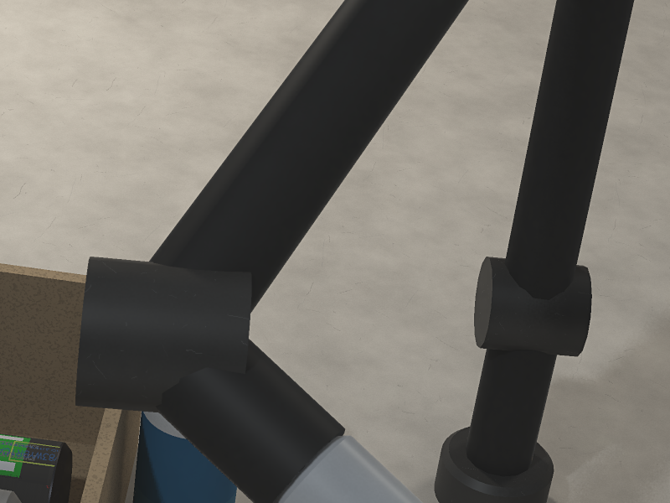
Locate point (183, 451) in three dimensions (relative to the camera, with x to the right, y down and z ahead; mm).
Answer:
(-81, 108, 1003)

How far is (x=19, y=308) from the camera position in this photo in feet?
3.590

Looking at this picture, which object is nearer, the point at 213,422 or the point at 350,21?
the point at 213,422

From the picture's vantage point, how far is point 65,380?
1120 mm

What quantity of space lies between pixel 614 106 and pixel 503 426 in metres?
0.618

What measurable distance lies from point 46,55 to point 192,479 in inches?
26.35

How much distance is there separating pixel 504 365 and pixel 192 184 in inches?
16.88

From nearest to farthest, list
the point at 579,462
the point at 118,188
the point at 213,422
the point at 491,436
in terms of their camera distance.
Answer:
the point at 213,422, the point at 491,436, the point at 579,462, the point at 118,188

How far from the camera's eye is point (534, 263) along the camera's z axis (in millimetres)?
1044

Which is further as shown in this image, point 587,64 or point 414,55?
point 587,64

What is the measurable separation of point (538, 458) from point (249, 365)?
1.716 ft

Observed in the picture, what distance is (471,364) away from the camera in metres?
1.278

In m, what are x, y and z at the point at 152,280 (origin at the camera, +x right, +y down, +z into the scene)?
(-0.064, 0.010, 0.648)

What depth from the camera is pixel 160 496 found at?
102.3 centimetres

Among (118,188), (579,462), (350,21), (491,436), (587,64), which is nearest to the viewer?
(350,21)

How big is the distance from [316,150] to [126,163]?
774 millimetres

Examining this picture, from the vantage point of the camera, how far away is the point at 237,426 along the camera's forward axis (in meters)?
0.638

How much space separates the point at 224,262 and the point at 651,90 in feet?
3.578

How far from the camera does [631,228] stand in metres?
1.469

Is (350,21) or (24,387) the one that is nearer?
(350,21)

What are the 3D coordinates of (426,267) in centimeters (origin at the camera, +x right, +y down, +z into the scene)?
(6.8, 1.1, 137.9)

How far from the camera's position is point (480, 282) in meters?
1.091

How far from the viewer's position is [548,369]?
108.6 centimetres
